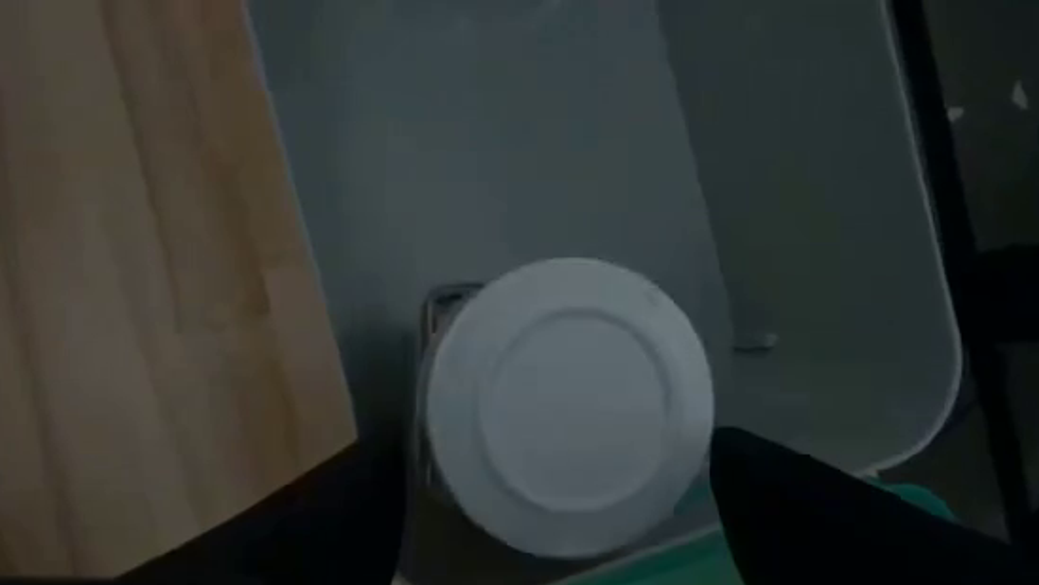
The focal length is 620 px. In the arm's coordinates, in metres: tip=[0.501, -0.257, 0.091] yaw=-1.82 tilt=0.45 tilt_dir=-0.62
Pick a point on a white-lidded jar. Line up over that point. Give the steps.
White-lidded jar: pixel (568, 409)
Where the gripper would land: (571, 448)
Offset right in the image ≈ -0.005 m
Offset up in the image ≈ 0.007 m
Image right, in the arm's axes = (cos(yaw), sin(yaw)) = (cos(-1.82), sin(-1.82)) = (-0.247, -0.969)
Image up, in the arm's axes = (-sin(yaw), cos(yaw)) = (0.969, -0.247)
Move = offset right × image right + offset up × image up = -0.005 × (-0.247, -0.969) + 0.007 × (0.969, -0.247) = (0.008, 0.003) m
Goal = tip + move = (0.501, -0.257) + (0.008, 0.003) = (0.509, -0.254) m
Length of the move = √(0.008² + 0.003²) = 0.009 m
Already lined up (within 0.02 m)? 0.009 < 0.02, so yes
